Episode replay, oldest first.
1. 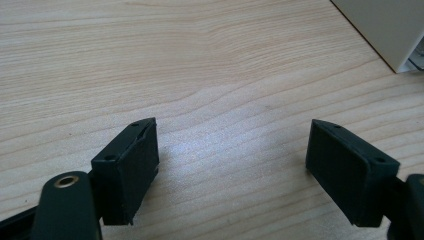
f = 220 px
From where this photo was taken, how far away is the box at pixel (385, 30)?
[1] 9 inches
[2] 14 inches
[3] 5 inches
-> 3
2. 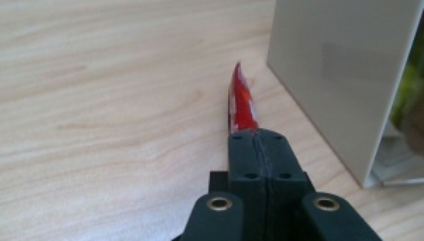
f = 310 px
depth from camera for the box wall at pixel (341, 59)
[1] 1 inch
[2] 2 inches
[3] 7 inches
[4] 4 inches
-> 3
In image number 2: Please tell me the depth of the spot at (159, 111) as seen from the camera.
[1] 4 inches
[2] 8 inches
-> 2
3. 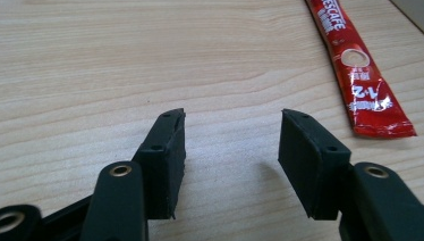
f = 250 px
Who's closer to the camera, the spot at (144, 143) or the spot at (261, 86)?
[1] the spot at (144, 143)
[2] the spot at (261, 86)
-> 1
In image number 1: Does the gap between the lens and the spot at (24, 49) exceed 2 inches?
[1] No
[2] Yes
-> 2
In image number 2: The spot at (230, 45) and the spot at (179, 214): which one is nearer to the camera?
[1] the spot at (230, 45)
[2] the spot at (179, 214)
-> 2
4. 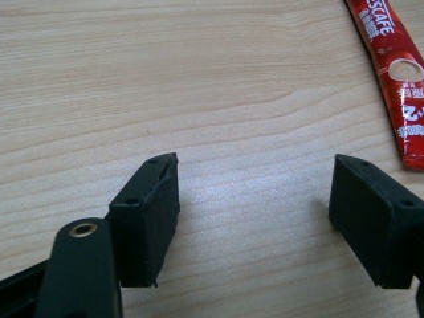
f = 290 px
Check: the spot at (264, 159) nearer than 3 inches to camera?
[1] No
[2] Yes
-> 1
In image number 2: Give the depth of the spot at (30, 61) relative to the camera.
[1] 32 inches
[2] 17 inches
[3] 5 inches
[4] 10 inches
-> 4
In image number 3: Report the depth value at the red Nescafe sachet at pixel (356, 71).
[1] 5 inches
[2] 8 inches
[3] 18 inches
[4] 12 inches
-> 1
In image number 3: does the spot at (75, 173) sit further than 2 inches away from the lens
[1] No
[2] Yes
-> 2
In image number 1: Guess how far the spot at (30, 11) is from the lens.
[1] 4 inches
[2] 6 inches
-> 2
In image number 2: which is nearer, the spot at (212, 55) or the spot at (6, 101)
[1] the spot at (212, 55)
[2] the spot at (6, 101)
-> 2
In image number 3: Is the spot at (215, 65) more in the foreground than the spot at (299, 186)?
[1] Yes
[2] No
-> 2
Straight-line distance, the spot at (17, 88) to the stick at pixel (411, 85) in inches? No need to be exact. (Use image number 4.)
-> 7 inches.
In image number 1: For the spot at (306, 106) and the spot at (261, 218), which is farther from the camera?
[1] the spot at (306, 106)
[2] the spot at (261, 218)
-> 1
